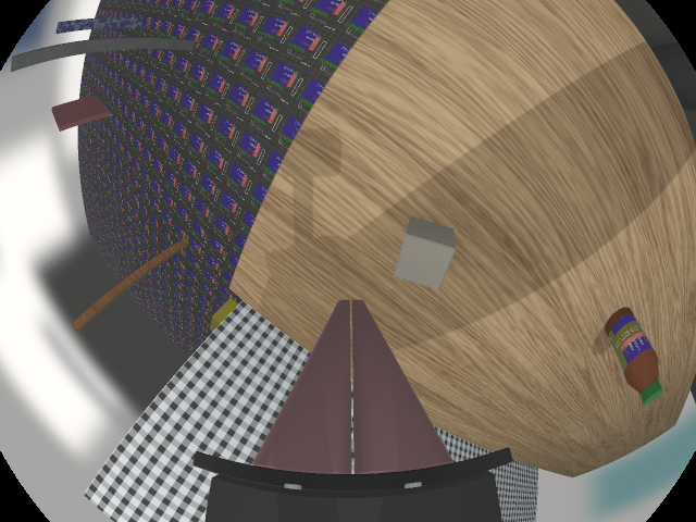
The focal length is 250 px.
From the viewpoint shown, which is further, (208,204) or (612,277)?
(208,204)

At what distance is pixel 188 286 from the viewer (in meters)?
2.135

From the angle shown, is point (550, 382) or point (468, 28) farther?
point (550, 382)

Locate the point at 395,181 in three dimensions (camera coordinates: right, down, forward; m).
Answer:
(0.043, -0.073, 0.214)

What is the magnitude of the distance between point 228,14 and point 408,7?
4.837 feet

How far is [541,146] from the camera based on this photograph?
0.150 metres

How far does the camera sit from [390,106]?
0.180 meters

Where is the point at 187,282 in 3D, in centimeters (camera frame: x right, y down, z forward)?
(-160.3, 21.2, 210.0)

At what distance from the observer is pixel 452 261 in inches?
9.26

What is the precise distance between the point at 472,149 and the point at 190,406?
63.5cm

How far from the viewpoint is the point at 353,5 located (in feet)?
2.112

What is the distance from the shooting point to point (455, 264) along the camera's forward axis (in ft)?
0.775

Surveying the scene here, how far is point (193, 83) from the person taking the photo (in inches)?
40.34

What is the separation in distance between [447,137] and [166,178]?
206.5 centimetres

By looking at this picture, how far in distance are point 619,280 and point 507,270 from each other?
0.551ft

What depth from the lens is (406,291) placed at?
0.896ft

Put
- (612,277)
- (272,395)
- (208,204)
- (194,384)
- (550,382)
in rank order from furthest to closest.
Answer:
(208,204) > (272,395) > (194,384) > (550,382) > (612,277)
